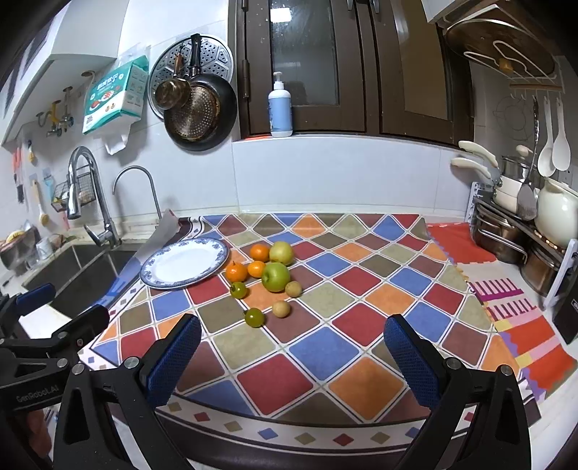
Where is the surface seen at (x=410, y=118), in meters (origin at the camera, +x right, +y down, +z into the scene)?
(0.349, -0.385, 0.508)

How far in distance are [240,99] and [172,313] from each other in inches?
22.60

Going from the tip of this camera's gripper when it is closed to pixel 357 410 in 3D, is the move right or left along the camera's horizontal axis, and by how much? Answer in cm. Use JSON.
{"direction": "right", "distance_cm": 6.9}

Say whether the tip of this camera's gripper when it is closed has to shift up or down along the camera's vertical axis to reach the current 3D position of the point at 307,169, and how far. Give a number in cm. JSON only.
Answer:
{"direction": "up", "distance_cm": 24.6}

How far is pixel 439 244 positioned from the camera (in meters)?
0.49

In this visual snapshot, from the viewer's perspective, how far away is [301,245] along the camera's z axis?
527 mm

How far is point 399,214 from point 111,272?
855 millimetres

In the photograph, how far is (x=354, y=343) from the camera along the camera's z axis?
10.80 inches

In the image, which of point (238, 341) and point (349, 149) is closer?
point (238, 341)

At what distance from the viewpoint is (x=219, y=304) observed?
0.35 meters

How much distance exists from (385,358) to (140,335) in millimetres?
368

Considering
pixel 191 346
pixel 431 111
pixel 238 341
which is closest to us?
pixel 191 346

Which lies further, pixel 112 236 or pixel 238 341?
pixel 112 236

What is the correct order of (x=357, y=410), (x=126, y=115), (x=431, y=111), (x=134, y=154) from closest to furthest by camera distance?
(x=357, y=410)
(x=126, y=115)
(x=431, y=111)
(x=134, y=154)

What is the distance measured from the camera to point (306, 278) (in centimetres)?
41.2

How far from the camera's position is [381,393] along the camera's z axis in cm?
20.2

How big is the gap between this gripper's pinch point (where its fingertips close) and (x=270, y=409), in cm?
15.5

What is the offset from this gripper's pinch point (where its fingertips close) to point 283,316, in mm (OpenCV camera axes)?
(-15, 63, 191)

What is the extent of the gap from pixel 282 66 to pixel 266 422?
0.78 m

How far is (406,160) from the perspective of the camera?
51.7 centimetres

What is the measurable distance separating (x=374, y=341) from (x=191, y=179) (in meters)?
0.62

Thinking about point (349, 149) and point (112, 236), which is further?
point (112, 236)

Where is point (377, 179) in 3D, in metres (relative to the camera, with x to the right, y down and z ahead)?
(0.231, -0.188, 0.554)

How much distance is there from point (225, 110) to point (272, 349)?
539 mm

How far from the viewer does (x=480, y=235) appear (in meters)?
0.46

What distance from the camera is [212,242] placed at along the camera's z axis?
0.54 m

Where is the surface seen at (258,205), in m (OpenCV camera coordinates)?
(-0.095, -0.123, 0.624)
